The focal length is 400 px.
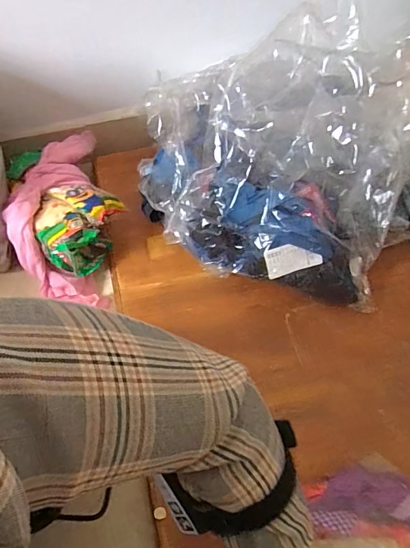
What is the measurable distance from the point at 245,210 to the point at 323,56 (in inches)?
8.35

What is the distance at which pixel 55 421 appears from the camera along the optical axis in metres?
0.175

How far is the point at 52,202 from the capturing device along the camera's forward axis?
65.7 cm

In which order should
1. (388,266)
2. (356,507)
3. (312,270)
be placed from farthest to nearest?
1. (388,266)
2. (312,270)
3. (356,507)

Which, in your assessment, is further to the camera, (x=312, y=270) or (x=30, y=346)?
(x=312, y=270)

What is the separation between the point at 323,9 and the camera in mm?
568

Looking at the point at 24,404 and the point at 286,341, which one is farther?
the point at 286,341

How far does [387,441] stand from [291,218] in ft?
1.096

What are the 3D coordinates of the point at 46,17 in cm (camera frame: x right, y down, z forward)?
(-27.0, -43.3, 68.6)

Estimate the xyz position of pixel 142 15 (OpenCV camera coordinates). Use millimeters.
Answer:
(-116, -471, 750)

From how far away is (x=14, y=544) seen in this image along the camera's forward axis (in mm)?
138

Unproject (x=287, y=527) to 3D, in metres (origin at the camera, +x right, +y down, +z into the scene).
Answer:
(0.060, 0.185, 0.290)

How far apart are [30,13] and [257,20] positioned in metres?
0.410

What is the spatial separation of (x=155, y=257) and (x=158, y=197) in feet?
0.361

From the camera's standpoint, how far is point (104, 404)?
0.640 feet

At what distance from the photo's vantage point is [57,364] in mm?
185

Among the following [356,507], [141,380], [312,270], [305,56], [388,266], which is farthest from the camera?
[388,266]

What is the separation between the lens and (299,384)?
0.601 m

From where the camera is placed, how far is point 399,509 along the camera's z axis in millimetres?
449

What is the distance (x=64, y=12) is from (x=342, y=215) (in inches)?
22.54

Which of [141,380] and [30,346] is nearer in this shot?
[30,346]

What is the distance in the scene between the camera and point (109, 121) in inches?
30.34

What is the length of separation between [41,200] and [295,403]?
51.3cm
